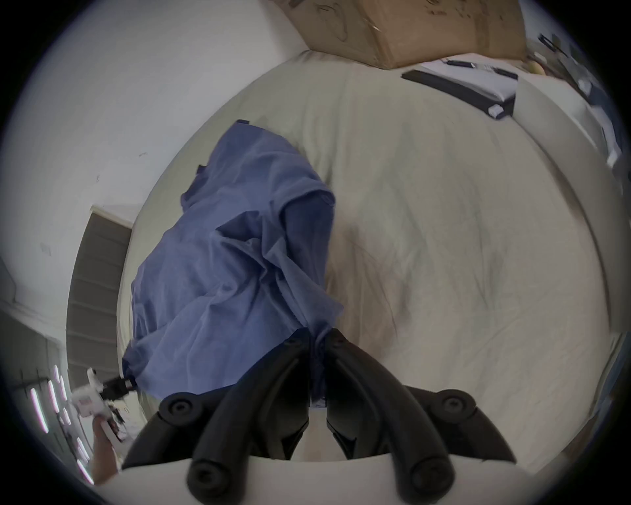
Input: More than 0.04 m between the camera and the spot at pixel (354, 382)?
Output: Yes
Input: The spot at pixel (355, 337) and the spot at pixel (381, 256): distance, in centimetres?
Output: 6.4 cm
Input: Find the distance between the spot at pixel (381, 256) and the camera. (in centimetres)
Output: 13.7 cm
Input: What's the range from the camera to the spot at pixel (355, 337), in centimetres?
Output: 12.8 cm
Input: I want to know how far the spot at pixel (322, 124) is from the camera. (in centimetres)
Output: 21.5 cm
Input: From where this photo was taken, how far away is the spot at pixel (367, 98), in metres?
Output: 0.198 m
